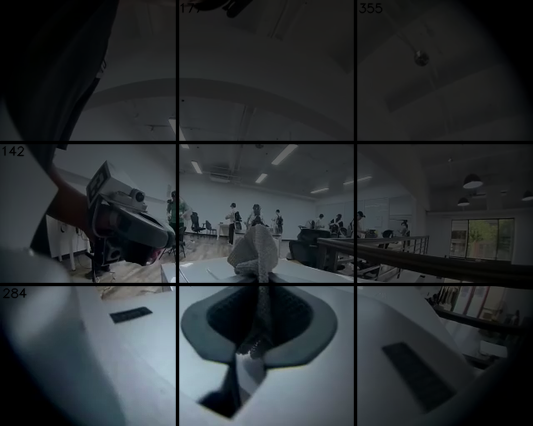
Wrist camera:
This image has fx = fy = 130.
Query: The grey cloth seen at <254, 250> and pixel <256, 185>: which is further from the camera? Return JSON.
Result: {"estimate": "pixel <256, 185>"}
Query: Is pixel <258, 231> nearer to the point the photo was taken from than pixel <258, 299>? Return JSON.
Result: {"estimate": false}
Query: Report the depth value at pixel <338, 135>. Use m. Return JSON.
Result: {"estimate_m": 1.23}
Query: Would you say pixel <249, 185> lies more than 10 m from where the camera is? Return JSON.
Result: {"estimate": false}
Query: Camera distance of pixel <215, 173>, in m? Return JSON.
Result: {"estimate_m": 5.52}
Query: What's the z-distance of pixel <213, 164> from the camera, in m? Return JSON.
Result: {"estimate_m": 5.32}
